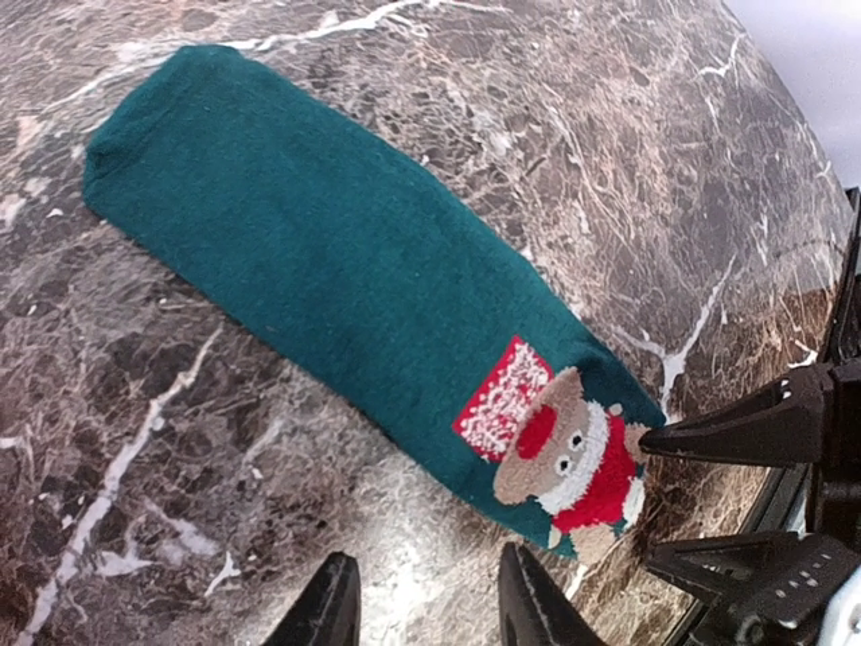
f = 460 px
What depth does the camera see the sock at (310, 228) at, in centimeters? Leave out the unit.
14.6
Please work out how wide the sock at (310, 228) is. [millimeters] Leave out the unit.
78
